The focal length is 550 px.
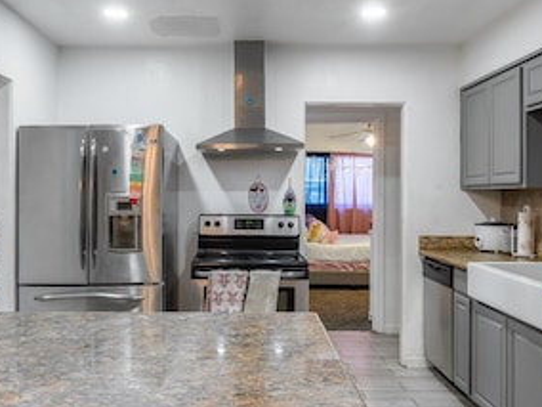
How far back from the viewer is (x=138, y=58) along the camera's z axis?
4.43 m

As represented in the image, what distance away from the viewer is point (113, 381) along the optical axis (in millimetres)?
1213

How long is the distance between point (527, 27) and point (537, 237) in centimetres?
141

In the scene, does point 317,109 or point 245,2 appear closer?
point 245,2

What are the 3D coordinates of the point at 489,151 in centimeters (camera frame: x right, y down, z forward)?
(151, -36, 382)

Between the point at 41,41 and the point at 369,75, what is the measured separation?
8.30 ft

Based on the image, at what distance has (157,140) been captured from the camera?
365 cm

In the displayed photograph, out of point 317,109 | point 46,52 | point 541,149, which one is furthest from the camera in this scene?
point 317,109

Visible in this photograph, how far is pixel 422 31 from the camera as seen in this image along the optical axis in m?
4.02

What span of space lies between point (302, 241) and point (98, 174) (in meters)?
1.66

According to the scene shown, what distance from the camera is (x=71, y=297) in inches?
138

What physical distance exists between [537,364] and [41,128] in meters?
3.16

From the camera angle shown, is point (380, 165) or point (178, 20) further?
point (380, 165)

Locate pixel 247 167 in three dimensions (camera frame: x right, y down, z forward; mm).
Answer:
(-197, -294, 4462)

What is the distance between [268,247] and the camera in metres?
4.29

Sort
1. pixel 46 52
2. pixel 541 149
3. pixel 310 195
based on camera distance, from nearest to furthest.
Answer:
pixel 541 149 < pixel 46 52 < pixel 310 195

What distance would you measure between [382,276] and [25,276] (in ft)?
10.3

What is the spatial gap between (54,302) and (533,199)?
11.0 feet

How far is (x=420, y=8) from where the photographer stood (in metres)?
3.53

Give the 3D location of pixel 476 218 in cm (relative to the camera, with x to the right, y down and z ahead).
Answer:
(162, 12, 437)

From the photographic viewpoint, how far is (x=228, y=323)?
1771 millimetres

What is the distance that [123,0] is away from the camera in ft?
11.0

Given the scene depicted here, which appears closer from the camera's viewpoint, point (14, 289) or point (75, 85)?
point (14, 289)
